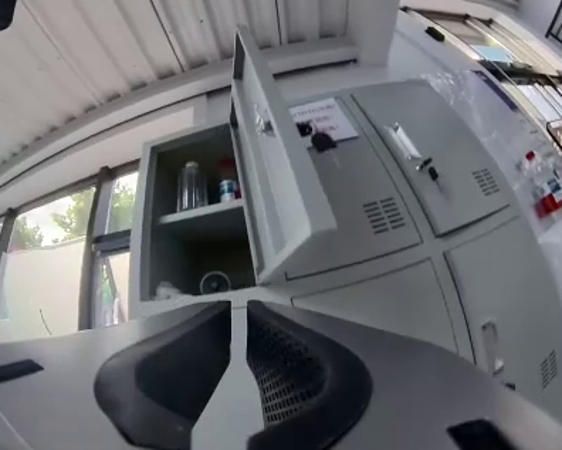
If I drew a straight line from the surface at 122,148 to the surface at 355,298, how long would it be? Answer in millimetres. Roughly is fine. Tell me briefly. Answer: Roughly 1734 millimetres in a straight line.
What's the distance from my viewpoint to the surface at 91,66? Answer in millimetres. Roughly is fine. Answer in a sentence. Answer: I'd estimate 840 millimetres.
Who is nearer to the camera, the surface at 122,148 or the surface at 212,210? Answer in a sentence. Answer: The surface at 212,210 is closer to the camera.
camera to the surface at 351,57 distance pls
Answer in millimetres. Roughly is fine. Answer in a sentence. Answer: I'd say 1245 millimetres.
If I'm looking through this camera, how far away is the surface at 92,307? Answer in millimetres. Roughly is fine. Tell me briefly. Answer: 1022 millimetres.
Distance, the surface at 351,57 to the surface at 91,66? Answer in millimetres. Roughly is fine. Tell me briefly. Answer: Just about 1833 millimetres.
